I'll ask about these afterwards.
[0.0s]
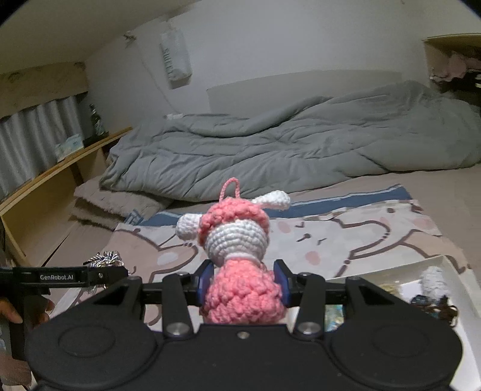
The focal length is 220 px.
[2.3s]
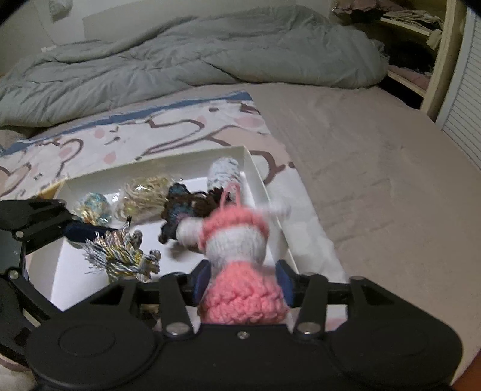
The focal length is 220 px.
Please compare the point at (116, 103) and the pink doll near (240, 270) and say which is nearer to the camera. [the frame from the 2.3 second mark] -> The pink doll near (240, 270).
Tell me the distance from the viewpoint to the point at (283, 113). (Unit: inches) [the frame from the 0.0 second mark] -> 39.5 inches.
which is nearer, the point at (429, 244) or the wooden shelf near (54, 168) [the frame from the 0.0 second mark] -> The point at (429, 244).
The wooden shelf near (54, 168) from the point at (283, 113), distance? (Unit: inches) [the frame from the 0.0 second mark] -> 43.4 inches.
